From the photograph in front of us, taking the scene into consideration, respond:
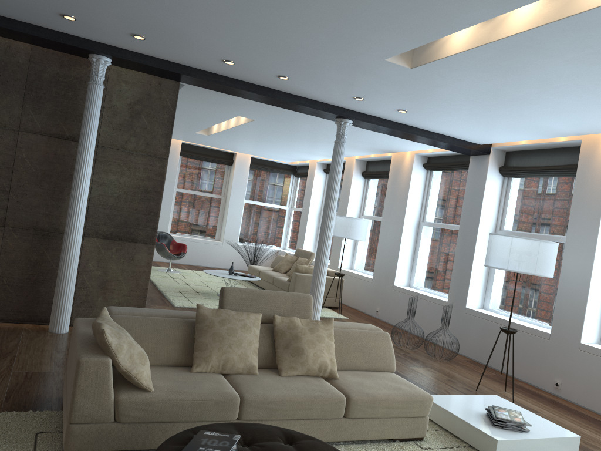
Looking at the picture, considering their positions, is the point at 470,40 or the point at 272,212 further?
the point at 272,212

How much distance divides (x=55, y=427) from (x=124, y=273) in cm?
278

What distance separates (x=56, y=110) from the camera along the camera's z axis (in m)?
5.50

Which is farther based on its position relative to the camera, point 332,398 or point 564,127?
point 564,127

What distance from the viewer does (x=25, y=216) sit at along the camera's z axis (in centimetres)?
546

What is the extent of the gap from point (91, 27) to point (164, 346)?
306cm

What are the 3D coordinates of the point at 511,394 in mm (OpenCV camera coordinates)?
(2340, 1871, 5773)

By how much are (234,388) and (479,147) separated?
211 inches

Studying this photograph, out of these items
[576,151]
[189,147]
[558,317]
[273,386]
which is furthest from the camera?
[189,147]

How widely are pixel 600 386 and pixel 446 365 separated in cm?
172

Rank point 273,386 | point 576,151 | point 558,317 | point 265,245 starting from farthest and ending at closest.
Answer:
point 265,245, point 576,151, point 558,317, point 273,386

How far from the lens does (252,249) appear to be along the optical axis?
1372 cm

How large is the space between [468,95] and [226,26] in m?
2.42

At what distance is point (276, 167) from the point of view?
14087 millimetres

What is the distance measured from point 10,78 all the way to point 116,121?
1.09 m

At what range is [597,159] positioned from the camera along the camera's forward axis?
5.94 metres

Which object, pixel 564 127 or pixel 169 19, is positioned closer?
pixel 169 19

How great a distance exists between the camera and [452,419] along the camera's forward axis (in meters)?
4.21

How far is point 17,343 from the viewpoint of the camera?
4853 mm

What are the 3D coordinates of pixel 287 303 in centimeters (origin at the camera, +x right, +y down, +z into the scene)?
(-10, 63, 420)

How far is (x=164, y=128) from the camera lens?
598 centimetres

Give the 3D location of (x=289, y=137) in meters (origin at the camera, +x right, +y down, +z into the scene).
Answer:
(-0.20, -1.60, 9.40)

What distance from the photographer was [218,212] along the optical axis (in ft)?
44.7
